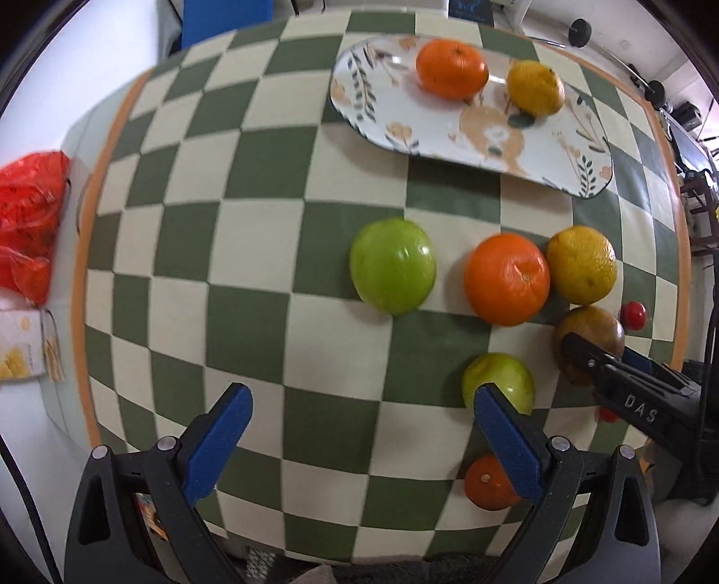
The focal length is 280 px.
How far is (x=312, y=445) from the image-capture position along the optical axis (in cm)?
21.1

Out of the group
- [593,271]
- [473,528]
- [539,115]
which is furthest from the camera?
[473,528]

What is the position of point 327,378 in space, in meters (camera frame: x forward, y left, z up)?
(0.208, 0.027, -0.058)

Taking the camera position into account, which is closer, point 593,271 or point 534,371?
point 593,271

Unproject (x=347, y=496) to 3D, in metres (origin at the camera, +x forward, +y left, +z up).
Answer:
(0.211, 0.013, -0.179)

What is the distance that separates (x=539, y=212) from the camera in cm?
19.2

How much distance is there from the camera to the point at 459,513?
205 mm

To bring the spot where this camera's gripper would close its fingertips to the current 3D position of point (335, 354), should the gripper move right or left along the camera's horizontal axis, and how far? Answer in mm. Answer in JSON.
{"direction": "left", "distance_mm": 20}

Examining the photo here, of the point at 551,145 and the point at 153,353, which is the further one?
the point at 153,353

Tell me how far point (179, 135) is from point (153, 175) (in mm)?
54

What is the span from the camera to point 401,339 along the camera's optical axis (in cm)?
20.3

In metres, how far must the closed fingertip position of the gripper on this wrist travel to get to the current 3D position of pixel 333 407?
0.094

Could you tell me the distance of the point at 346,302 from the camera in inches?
8.07

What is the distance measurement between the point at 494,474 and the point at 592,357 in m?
0.112

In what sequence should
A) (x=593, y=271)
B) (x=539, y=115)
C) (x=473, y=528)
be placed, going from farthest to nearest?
1. (x=473, y=528)
2. (x=539, y=115)
3. (x=593, y=271)

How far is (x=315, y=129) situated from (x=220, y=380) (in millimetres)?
236

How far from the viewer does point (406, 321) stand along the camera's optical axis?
0.664 feet

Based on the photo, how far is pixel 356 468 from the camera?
20.9 centimetres

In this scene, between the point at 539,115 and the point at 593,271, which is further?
the point at 539,115

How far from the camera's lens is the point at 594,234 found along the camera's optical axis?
0.142m

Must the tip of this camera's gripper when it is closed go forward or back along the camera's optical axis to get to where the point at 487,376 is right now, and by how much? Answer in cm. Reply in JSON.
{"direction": "forward", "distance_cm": 3.3}

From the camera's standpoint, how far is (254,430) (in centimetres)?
21.4

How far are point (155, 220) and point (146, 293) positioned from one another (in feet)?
0.249

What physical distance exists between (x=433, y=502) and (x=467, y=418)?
0.319ft

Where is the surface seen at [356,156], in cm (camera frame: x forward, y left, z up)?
(20.1, 0.4, 12.0)

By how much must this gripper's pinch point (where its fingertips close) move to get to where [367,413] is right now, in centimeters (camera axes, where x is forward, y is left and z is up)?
(7.6, -0.5, -5.2)

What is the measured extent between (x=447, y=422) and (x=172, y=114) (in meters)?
0.442
